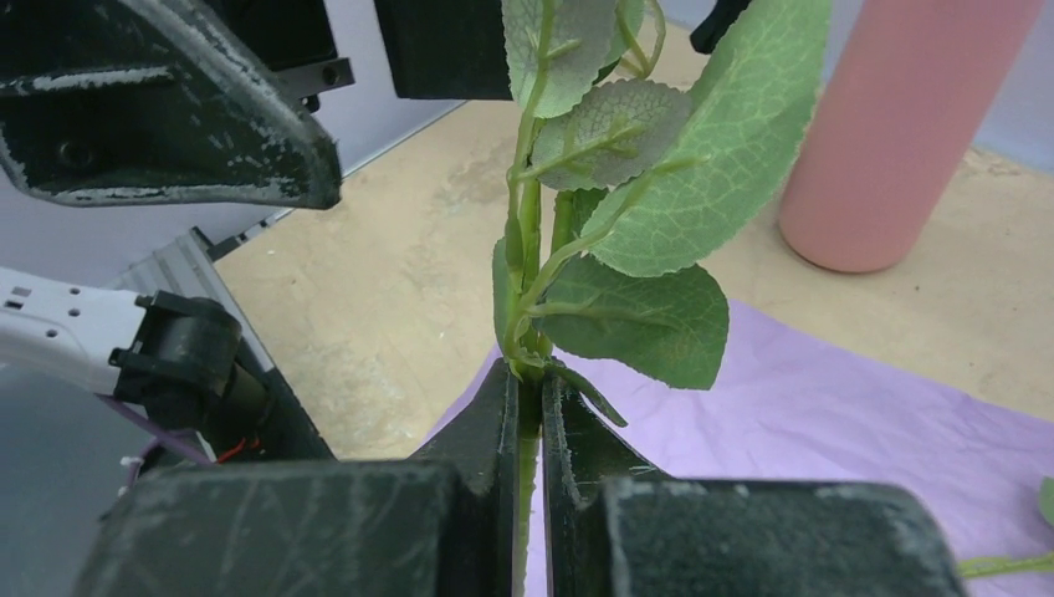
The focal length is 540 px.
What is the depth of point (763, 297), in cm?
50.6
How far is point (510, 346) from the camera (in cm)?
12.0
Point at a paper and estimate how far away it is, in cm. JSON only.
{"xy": [811, 413], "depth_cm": 43.7}
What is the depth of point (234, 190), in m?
0.106
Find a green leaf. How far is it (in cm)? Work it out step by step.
Position in the image: (690, 202)
Edge pixels: (693, 114), (782, 180)
Span in the image = √((782 - 693)² + (180 - 114)²) = 111 px
True span ≈ 1.7 cm
Distance = focal length × true span / span in the image = 540 × 1.7 / 111 = 8.3 cm
